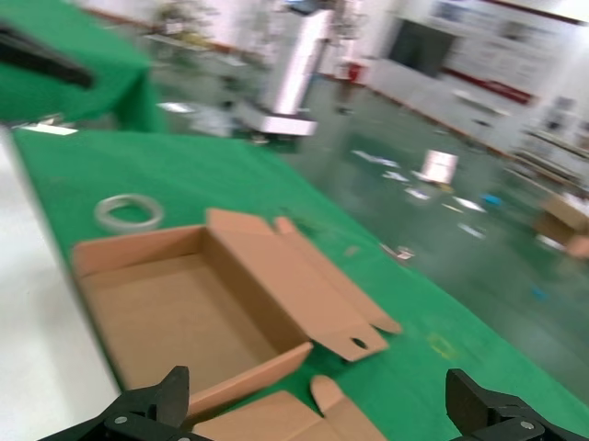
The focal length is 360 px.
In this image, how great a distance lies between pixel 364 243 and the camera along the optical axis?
77.6 cm

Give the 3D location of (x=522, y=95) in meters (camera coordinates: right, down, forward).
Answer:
(3.362, -1.907, 5.312)

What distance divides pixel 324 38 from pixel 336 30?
115 millimetres

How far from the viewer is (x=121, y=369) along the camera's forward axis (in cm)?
35.2

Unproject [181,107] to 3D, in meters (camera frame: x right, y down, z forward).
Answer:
(-1.040, -1.044, 3.257)

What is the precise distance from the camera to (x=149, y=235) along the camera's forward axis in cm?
47.7

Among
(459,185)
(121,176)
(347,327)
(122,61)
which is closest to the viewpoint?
(347,327)

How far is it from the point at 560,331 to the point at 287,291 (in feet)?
8.269

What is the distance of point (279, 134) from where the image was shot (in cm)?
337.6

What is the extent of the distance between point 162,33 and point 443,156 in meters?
4.128

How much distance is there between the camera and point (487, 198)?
4.094 metres

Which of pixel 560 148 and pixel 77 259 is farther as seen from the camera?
pixel 560 148

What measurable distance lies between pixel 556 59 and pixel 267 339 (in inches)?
248.97

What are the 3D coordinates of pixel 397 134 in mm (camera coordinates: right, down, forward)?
(1450, -1275, 5188)

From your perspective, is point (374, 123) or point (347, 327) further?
point (374, 123)

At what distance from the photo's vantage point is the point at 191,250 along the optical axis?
544 mm

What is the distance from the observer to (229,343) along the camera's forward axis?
1.430 feet

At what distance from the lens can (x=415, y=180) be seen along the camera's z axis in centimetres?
385.9

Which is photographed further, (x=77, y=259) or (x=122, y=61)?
(x=122, y=61)

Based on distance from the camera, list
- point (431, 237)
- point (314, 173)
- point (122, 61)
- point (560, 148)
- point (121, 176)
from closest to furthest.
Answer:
point (121, 176) < point (122, 61) < point (431, 237) < point (314, 173) < point (560, 148)

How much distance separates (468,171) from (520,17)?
2501 millimetres

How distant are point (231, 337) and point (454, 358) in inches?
13.76

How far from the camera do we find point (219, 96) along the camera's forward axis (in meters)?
3.962
